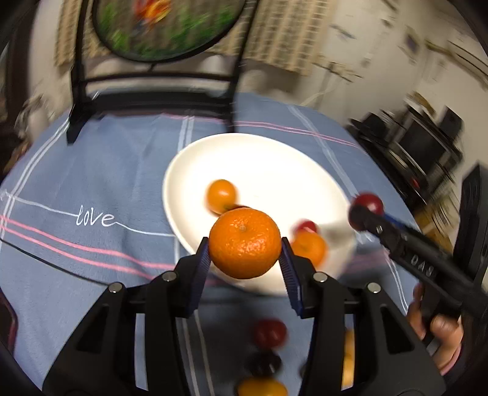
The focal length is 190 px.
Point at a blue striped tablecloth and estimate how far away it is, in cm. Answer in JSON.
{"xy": [91, 243], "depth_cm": 14.6}
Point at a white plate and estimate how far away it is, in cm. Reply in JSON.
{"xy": [262, 164], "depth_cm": 29.8}
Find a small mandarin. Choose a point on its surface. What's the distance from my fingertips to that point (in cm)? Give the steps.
Where the fingertips would meet: pixel (243, 241), depth ≈ 13.1 cm
Small mandarin: pixel (221, 195), depth ≈ 19.7 cm
Forward = object depth - fingertip depth = 19.7 - 13.1 = 6.6 cm
Right of the fingertips ≈ -2.3 cm
Down from the fingertips ≈ -3.3 cm
Straight-line distance = √(forward² + right² + down²) = √(6.6² + (-2.3)² + (-3.3)²) = 7.7 cm
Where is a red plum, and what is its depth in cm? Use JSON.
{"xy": [306, 226], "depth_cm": 20.6}
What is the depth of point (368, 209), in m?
0.147
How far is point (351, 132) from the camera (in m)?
1.195
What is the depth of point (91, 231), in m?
0.153
